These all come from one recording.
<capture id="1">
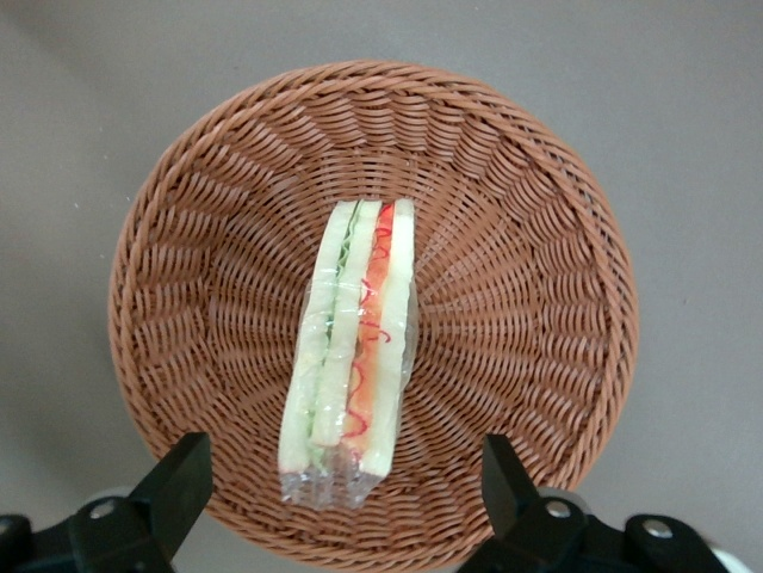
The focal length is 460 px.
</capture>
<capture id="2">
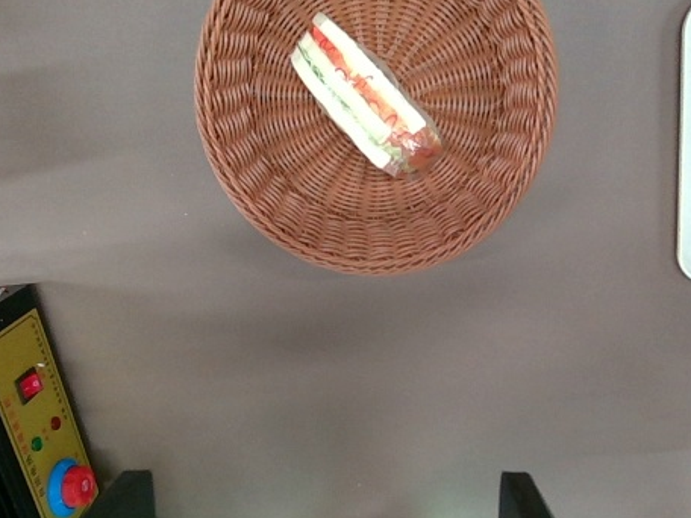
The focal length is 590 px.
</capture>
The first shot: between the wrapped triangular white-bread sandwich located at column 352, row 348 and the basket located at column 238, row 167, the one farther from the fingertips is the basket.
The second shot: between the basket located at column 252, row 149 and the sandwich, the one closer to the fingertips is the sandwich.
